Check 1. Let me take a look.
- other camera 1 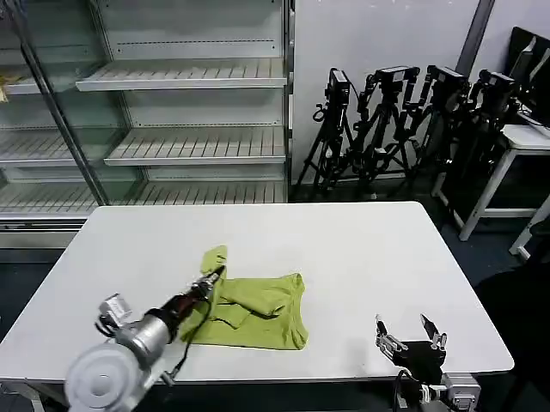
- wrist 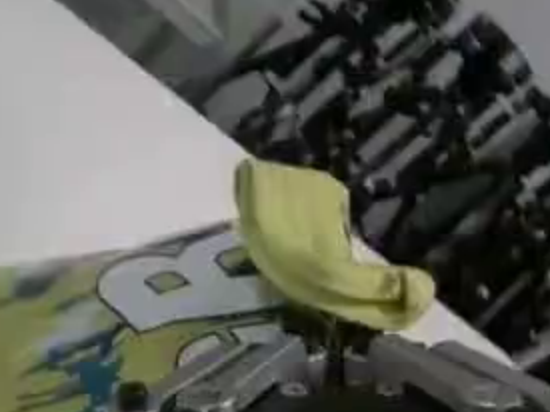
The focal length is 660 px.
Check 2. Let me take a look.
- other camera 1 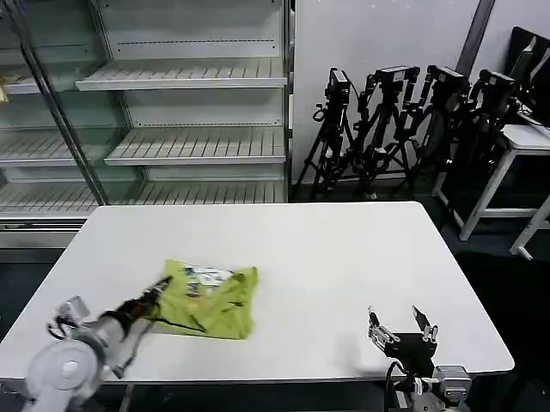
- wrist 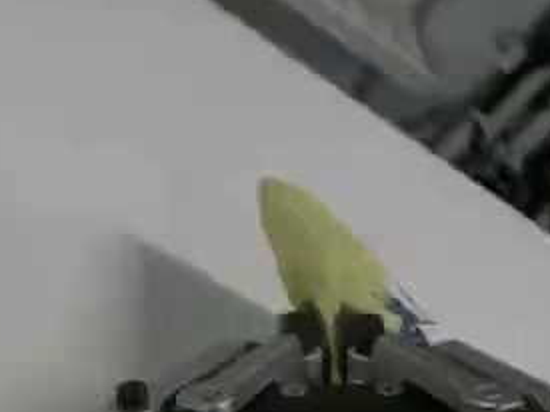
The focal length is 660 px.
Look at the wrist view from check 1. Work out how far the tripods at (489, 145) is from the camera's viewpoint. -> 5.4 feet
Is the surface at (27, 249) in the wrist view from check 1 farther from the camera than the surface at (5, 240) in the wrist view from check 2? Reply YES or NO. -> YES
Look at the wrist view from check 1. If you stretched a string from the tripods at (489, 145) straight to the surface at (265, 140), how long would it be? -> 2.2 feet
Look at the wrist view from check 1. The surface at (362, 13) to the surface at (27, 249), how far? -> 3.4 feet
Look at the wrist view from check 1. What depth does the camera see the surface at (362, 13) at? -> 4.2 feet
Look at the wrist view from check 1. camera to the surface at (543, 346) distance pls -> 5.5 feet
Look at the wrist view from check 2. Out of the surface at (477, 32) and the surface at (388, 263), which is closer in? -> the surface at (388, 263)
